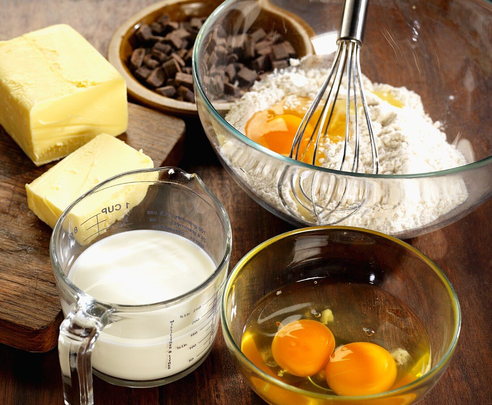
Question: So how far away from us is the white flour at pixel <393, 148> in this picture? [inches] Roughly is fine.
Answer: It's 22 inches away.

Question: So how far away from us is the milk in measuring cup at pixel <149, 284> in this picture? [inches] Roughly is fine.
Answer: It's 19 inches away.

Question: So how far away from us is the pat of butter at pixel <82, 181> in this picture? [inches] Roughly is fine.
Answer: It's 22 inches away.

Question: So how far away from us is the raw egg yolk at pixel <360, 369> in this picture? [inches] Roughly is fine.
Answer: It's 19 inches away.

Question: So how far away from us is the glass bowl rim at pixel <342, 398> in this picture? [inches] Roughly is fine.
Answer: It's 17 inches away.

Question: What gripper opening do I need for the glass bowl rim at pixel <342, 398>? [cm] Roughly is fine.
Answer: 12 centimetres

